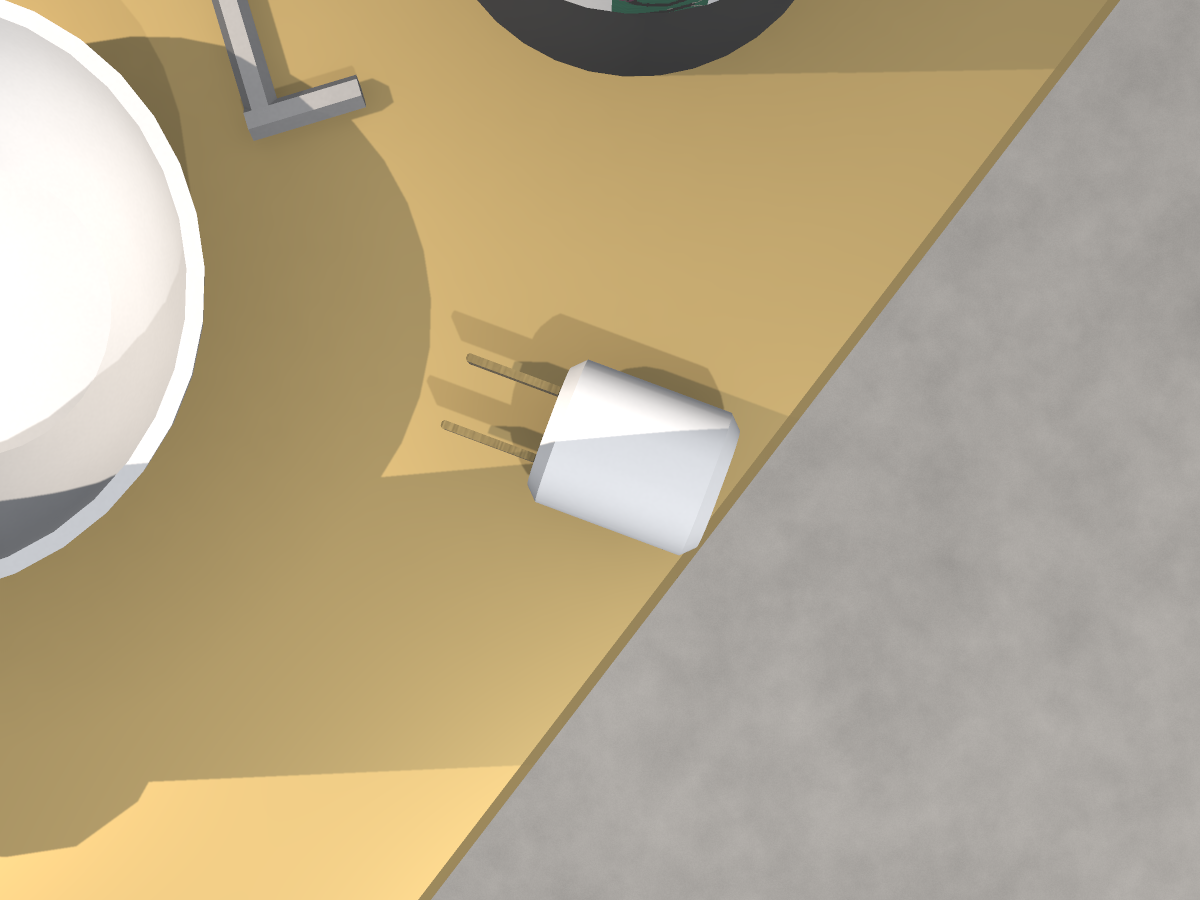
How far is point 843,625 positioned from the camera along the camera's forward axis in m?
1.098

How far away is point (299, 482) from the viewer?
1.036 feet

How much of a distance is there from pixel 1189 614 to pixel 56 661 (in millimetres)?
922

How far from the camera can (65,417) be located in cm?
31.2

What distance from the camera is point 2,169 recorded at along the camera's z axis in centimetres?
31.4

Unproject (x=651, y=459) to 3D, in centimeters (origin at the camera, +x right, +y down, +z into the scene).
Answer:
(0.9, 0.2, 29.4)

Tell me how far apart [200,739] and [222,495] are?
0.045 meters

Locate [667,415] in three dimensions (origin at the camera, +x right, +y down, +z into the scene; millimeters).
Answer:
(12, -6, 296)

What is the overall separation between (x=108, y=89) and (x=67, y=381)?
58 mm

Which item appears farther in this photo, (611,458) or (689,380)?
(689,380)

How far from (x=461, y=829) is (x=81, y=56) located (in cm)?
15.1

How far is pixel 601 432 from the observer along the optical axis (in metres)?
0.295

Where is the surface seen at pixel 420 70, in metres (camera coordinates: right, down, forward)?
(-0.034, -0.071, 0.319)

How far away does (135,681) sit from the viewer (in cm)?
31.4

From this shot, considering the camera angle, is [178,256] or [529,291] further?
[529,291]

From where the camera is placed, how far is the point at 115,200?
1.008 ft

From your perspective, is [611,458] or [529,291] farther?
[529,291]

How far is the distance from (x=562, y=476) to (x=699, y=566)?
0.810m

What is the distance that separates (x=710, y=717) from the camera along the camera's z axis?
1095 mm

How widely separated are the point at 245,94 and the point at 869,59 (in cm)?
11.6

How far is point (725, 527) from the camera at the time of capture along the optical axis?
110.0 centimetres
